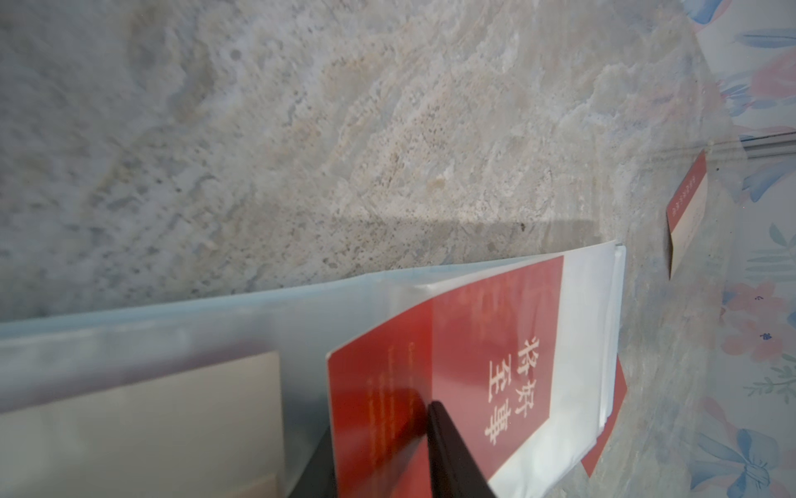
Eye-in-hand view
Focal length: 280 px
To line the cream-and-red card @ (x=686, y=206) up vertically with the red card @ (x=465, y=351) in the picture, must the cream-and-red card @ (x=686, y=206) slide to the right? -> no
When packing items in order from the camera's right side to its left side, would the gripper be packed before the cream-and-red card @ (x=686, y=206)? -> no
Which of the cream-and-red card @ (x=686, y=206) or the red card @ (x=465, y=351) would a wiper moving upward from the image's bottom border reach sooner? -> the red card
